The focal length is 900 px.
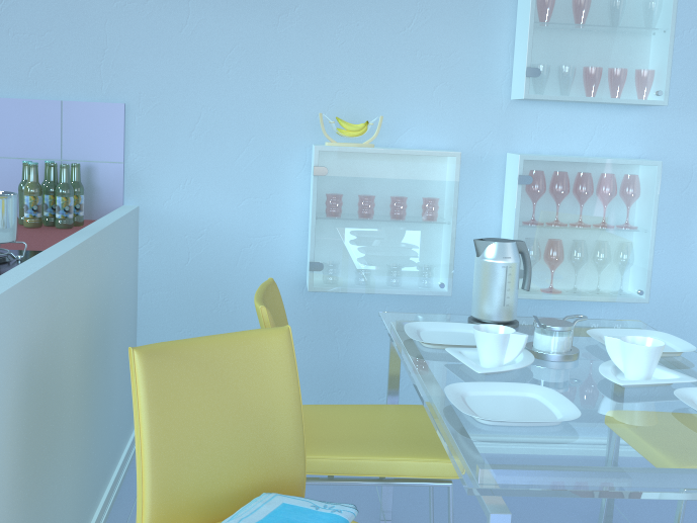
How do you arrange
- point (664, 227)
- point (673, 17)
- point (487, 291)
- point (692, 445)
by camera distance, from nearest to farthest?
1. point (692, 445)
2. point (487, 291)
3. point (673, 17)
4. point (664, 227)

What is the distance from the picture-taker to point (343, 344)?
2.98m

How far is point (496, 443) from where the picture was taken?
4.86 ft

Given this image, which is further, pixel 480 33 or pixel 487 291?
pixel 480 33

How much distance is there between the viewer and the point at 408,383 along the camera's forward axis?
9.89 feet

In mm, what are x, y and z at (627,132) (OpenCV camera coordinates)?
(909, -422, 2933)

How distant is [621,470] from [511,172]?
1579mm

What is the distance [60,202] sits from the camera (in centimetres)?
257

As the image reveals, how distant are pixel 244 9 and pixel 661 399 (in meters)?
1.73

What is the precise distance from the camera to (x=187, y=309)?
2.92 metres

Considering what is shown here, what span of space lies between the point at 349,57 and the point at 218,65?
416mm

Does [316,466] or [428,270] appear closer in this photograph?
[316,466]

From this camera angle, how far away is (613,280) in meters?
2.84

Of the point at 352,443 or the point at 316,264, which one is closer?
the point at 352,443

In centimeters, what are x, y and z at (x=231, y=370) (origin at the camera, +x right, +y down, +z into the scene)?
(-22, 20, 166)

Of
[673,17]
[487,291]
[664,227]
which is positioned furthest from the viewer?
[664,227]

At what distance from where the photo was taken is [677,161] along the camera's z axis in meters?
2.96

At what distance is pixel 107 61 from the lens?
2.77 metres

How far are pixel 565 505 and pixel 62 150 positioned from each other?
1.88 meters

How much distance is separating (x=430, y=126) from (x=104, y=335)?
4.01ft

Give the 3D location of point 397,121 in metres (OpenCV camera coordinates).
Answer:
(0.16, -0.45, 2.87)

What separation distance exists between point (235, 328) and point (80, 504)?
0.92 meters

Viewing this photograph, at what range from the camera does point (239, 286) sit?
292cm
